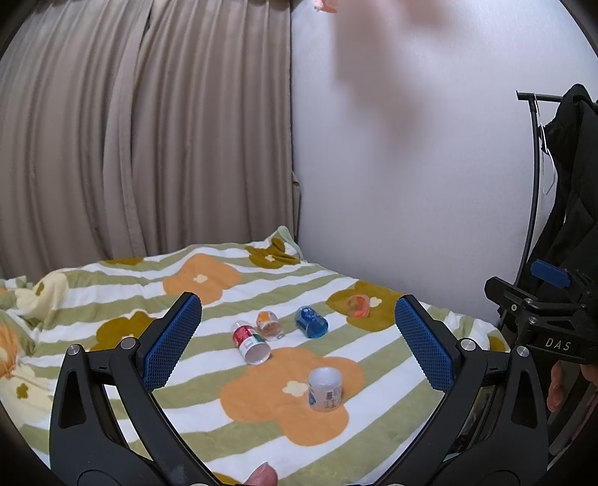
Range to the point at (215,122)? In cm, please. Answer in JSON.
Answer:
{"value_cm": 101.0}
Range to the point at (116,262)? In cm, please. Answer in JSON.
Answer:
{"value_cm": 77.0}
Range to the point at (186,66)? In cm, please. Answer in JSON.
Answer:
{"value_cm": 79.6}
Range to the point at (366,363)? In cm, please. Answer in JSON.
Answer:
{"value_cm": 47.8}
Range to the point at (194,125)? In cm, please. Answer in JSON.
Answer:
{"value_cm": 95.9}
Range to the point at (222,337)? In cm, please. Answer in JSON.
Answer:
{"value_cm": 58.9}
